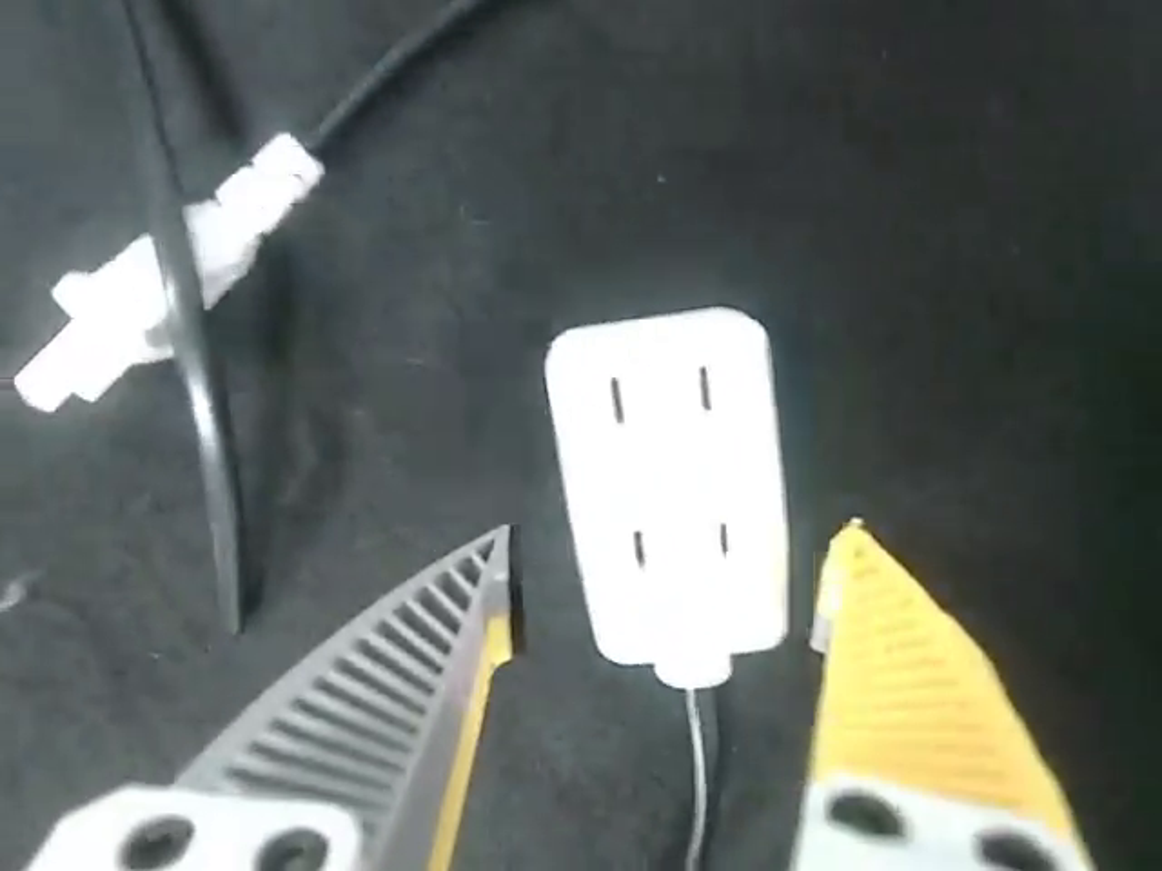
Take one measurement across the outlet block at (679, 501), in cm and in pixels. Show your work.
Actual size ≈ 3.0 cm
Edge pixels: (569, 518), (783, 486)
Apparent size = √((783 − 569)² + (518 − 486)²) = 216 px
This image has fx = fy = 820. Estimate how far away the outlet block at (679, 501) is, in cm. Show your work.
Distance = focal length × actual size ÷ apparent size = 820 × 3.0 ÷ 216 = 11.4 cm
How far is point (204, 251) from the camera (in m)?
0.12
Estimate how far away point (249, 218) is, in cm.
12.0
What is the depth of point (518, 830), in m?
0.15
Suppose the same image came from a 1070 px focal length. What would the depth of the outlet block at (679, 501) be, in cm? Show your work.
Distance = focal length × actual size ÷ apparent size = 1070 × 3.0 ÷ 216 = 14.9 cm
